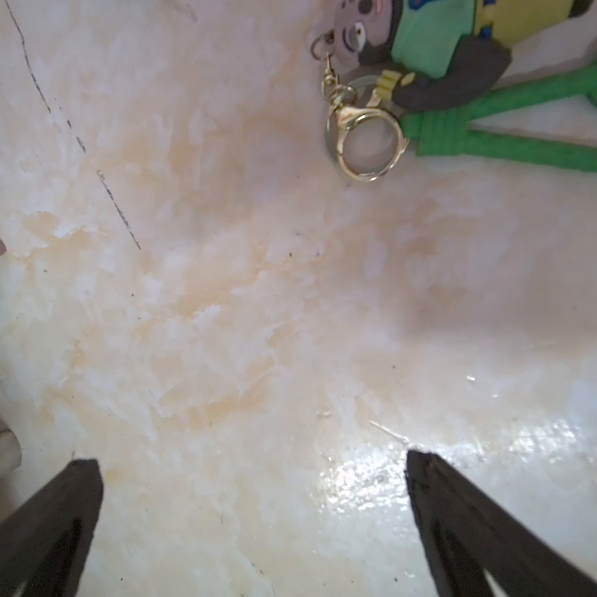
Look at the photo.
Align with the green strap near (444, 134): left or right? -> Relative to the gripper, the green strap near (444, 134) is on the right.
how far till the fingertips are even with the green strap near (444, 134) -> Measured along the approach axis, the fingertips are short of the green strap near (444, 134) by 56 mm.
